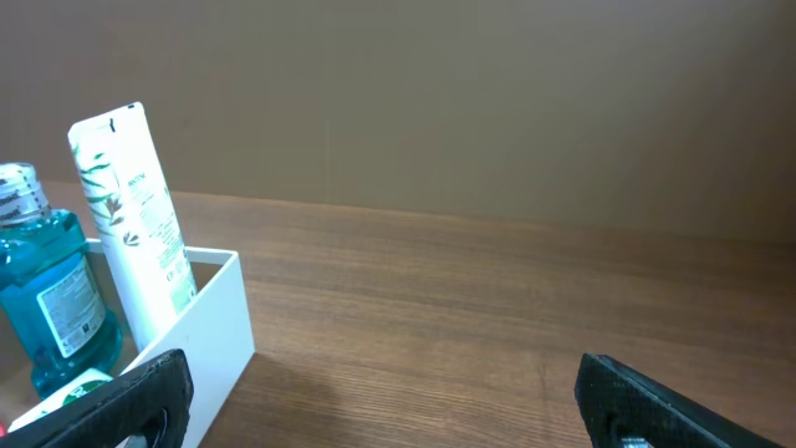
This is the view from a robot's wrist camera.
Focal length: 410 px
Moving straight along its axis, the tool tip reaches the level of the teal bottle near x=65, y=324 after 6.0 inches.
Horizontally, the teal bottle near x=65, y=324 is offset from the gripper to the left.
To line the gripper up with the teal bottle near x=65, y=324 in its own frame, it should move 9.1 inches to the left and 4.3 inches down.
